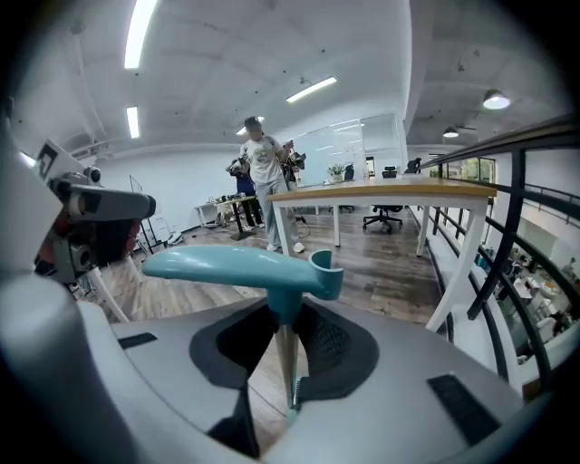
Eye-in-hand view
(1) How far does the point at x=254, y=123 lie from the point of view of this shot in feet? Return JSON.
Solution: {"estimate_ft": 3.9}
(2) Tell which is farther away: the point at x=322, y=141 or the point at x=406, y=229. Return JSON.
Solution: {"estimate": "point at x=322, y=141"}
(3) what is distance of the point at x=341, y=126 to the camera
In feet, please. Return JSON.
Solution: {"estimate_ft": 10.2}
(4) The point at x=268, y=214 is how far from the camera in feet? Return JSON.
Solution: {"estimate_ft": 5.4}
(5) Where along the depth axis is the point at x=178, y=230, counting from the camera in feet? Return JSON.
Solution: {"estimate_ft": 13.0}
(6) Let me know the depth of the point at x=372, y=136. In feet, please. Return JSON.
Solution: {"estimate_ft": 14.4}
